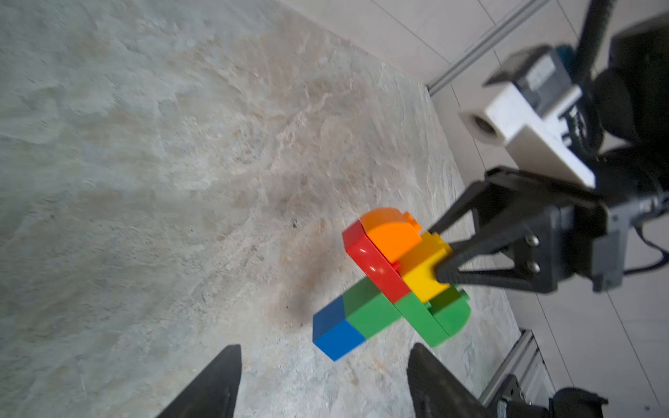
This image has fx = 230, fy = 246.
Input: Find the depth of point 408,319. Answer in centimetres. Answer in JSON.
Output: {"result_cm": 19.4}
Input: Find the depth of the stem near 347,318. Answer in centimetres. Answer in JSON.
Output: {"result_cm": 19.9}
Input: Find the depth of point 200,374. Answer in centimetres. Answer in JSON.
Output: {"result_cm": 7.5}
Input: Find the depth of point 536,367. Answer in centimetres. Answer in JSON.
Output: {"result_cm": 56.4}
Input: Find the depth of point 88,47. Answer in centimetres. Answer in JSON.
Output: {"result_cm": 21.4}
Input: Find the depth of point 415,206. Answer in centimetres. Answer in JSON.
Output: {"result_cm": 47.7}
Input: From this vantage point, how far off is point 135,364 (centimetres)? Answer in JSON.
Output: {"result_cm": 17.0}
